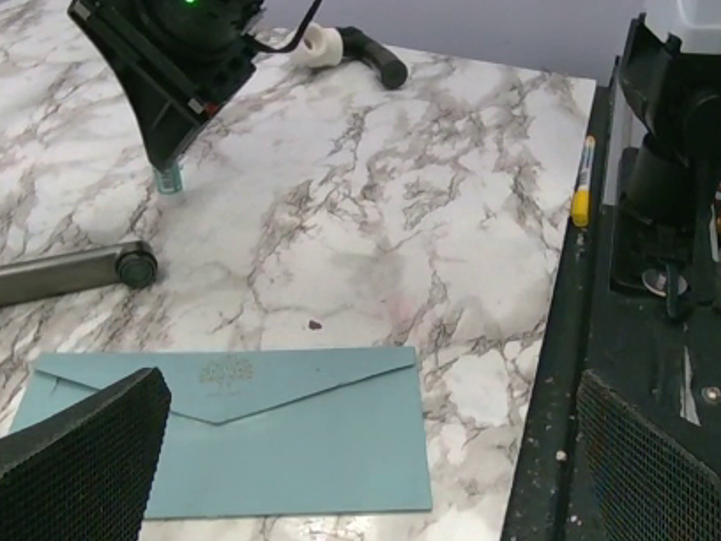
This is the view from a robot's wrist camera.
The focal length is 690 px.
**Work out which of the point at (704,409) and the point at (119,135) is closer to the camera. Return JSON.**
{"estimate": "point at (704,409)"}

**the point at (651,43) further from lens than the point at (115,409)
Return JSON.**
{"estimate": true}

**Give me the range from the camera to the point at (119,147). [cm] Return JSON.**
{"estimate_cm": 60.5}

